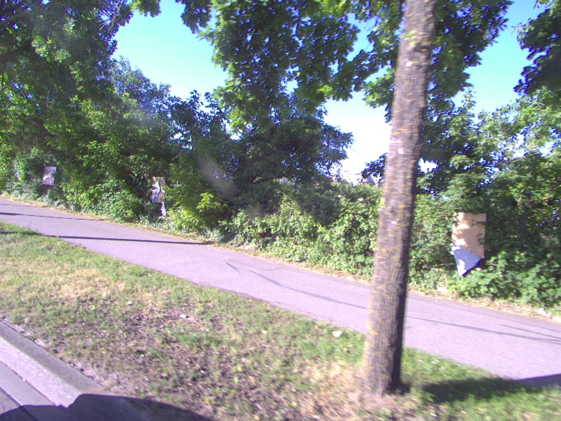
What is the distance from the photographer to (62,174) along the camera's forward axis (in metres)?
15.7

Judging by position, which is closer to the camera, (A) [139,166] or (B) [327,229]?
(B) [327,229]

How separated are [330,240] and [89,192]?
9.80 meters

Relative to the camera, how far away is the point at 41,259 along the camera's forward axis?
6472 mm

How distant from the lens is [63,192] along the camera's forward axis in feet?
50.7

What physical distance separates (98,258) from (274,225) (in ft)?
13.9

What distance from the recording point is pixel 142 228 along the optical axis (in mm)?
11947

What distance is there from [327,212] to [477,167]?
151 inches

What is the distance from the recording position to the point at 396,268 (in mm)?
2579

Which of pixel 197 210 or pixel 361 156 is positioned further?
pixel 361 156

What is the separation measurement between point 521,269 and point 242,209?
23.1ft

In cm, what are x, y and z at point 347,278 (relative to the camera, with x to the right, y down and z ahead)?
(152, 147, 773)

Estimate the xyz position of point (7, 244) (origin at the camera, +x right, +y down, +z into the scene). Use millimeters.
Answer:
(-5814, 696, 7600)

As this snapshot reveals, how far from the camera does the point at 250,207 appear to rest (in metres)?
9.91

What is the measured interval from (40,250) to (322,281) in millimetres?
5821

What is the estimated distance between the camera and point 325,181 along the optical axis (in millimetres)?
10363

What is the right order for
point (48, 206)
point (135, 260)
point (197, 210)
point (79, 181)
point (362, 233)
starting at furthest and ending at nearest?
point (48, 206), point (79, 181), point (197, 210), point (362, 233), point (135, 260)

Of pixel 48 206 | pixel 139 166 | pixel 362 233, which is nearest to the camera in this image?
pixel 362 233

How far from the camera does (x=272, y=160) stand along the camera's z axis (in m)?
11.6

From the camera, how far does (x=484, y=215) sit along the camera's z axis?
6.73m

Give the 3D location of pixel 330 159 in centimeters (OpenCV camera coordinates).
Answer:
(160, -158, 1105)

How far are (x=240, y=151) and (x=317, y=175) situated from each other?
8.42 feet

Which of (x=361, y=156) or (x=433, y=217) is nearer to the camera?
(x=433, y=217)
